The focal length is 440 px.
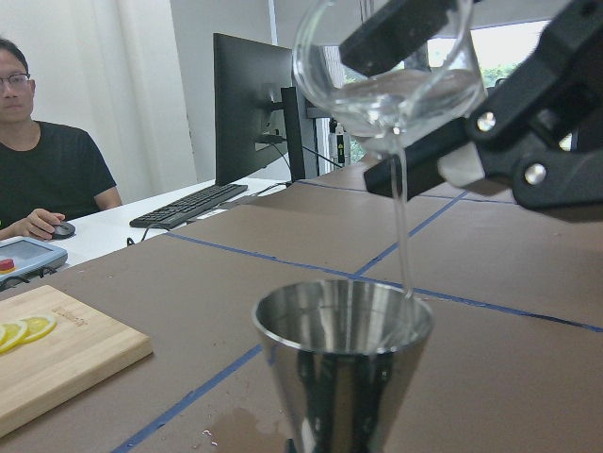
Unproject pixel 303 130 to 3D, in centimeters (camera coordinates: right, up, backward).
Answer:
(0.5, 26.9, -120.1)

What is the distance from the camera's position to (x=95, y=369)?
1.261 feet

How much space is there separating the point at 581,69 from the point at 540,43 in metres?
0.011

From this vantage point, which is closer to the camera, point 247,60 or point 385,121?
point 385,121

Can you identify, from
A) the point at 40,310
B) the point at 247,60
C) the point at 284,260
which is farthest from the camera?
the point at 247,60

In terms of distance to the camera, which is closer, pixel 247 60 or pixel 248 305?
pixel 248 305

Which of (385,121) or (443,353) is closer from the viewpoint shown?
(385,121)

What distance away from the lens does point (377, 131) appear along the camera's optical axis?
0.398 feet

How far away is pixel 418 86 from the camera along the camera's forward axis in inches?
4.54

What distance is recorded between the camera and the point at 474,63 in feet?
0.377

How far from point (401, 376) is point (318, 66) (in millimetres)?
134

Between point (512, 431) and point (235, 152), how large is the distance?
84.0 cm

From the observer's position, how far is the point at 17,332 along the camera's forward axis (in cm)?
43.4

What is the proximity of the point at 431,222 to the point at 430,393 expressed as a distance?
436 mm

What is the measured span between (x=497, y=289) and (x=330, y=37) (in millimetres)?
454

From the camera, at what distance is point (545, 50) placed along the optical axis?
10.2 cm

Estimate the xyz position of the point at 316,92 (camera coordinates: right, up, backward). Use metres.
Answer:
(0.004, 0.037, -0.118)

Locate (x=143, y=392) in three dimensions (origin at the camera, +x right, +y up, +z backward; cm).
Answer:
(-13.5, -13.9, -37.3)

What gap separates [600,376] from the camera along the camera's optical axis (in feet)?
1.133

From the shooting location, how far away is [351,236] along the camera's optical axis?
0.704 meters

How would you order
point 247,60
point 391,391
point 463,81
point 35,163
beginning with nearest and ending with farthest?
point 463,81, point 391,391, point 247,60, point 35,163

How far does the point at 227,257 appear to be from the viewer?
657mm

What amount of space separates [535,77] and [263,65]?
1.075m
